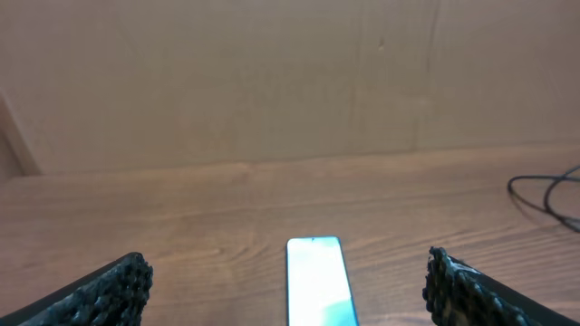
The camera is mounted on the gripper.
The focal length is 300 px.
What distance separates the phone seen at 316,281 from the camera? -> 0.361 m.
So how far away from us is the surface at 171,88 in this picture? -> 0.568 m.
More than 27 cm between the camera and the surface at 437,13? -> Yep.
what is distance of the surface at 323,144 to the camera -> 0.644 m.
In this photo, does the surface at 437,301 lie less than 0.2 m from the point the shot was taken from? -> Yep.
